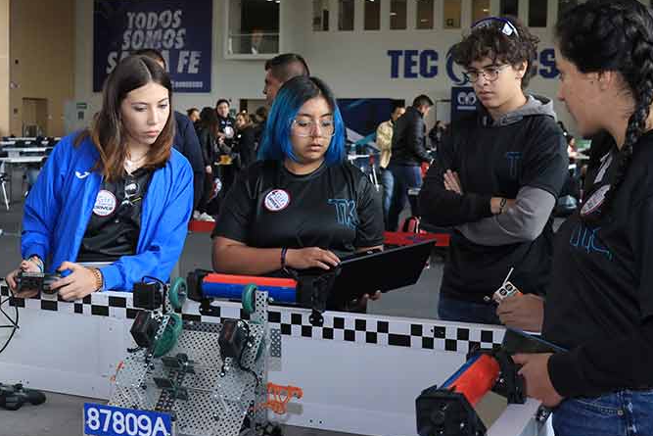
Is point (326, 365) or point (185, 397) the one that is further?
point (326, 365)

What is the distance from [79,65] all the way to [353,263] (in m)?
24.7

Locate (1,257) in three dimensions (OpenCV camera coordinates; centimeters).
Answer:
(-295, 35, 784)

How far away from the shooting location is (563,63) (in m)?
1.27

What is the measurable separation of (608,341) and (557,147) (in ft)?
4.48

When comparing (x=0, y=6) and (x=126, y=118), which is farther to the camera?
(x=0, y=6)

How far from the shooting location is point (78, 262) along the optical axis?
282 centimetres

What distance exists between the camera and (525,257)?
97.5 inches

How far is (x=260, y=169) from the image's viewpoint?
2740mm

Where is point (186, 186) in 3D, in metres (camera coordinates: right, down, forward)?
(-0.47, -0.11, 2.90)

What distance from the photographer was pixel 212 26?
23.5m

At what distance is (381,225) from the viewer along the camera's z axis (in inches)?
111

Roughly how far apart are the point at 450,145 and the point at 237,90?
21.4 metres

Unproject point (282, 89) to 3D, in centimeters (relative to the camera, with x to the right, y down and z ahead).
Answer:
(-14, -40, 269)

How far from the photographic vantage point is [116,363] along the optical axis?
10.0ft

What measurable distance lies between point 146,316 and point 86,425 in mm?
297

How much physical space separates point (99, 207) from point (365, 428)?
1.12 m

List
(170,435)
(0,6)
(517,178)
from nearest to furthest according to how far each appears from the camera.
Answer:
1. (170,435)
2. (517,178)
3. (0,6)

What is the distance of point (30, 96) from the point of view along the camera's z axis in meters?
24.2

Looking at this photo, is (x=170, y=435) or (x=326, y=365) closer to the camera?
(x=170, y=435)

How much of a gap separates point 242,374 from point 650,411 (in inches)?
50.3

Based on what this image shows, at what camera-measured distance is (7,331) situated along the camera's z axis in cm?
329

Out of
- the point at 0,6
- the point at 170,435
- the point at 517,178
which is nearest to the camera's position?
the point at 170,435
